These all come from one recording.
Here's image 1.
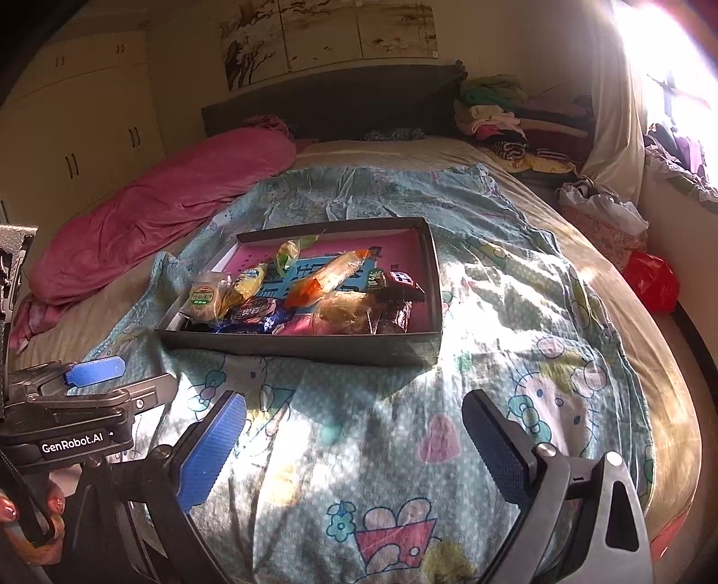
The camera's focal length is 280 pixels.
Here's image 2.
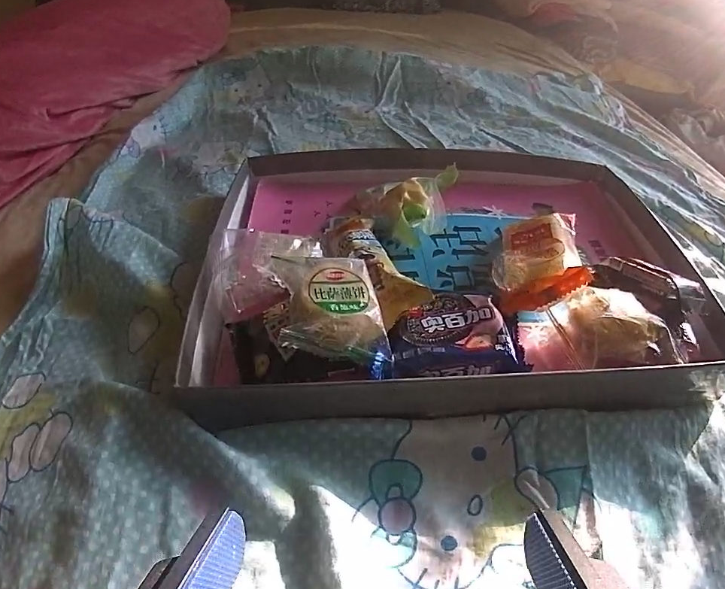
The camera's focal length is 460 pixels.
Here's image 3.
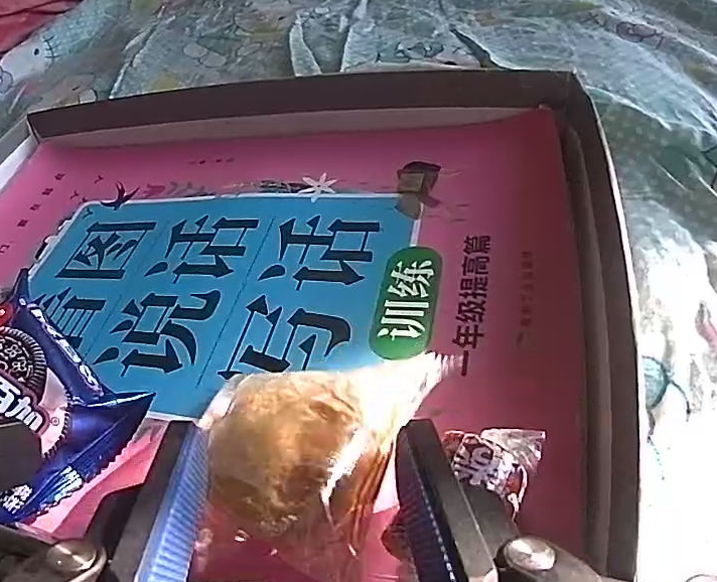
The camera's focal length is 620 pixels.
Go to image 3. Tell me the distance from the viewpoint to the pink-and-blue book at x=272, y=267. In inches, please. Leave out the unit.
9.0

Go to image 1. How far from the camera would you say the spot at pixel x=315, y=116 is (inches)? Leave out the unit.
67.8

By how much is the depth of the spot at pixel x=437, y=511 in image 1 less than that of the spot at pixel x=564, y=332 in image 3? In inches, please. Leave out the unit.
1.8

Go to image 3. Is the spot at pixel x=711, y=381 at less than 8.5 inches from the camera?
Yes.

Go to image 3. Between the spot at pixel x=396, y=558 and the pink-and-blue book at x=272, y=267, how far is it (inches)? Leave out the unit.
5.1

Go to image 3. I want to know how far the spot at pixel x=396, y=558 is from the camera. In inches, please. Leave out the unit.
5.0

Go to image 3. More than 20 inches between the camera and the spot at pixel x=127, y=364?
No.

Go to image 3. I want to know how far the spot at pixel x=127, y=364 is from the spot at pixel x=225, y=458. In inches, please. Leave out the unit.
3.7

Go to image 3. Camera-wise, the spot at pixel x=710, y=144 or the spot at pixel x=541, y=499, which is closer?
spot at pixel x=541, y=499

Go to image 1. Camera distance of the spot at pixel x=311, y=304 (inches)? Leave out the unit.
10.5

